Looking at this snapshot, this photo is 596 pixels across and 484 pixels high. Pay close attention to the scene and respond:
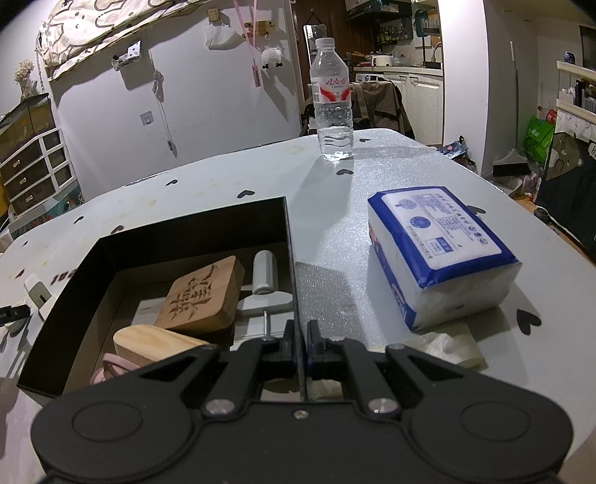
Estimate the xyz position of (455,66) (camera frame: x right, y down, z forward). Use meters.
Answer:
(0.932, -1.175, 1.206)

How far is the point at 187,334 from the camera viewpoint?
7.27 inches

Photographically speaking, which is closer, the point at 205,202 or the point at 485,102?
the point at 205,202

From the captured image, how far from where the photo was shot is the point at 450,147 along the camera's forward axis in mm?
1480

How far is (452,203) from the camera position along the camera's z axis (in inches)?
8.21

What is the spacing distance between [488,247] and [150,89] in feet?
4.120

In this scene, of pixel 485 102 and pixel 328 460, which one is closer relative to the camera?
pixel 328 460

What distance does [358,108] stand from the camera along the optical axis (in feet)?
3.353

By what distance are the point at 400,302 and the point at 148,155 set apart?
4.070 feet

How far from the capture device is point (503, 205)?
29.4cm

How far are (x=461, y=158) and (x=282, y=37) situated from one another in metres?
1.252

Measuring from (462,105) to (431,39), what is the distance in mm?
1158

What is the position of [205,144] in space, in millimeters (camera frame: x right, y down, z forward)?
(-424, -492, 1076)

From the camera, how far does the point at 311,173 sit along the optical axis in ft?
1.403

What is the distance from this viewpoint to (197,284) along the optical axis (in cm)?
21.3

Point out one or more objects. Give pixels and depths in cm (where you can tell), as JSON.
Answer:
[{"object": "tissue pack", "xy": [440, 257], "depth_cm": 16.2}, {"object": "black box", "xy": [75, 283], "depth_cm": 17.8}, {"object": "carved wooden coaster", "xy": [203, 294], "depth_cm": 19.7}, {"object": "water bottle", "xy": [332, 104]}]

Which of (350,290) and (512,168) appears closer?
(350,290)

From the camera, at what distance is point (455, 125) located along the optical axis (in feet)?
4.756
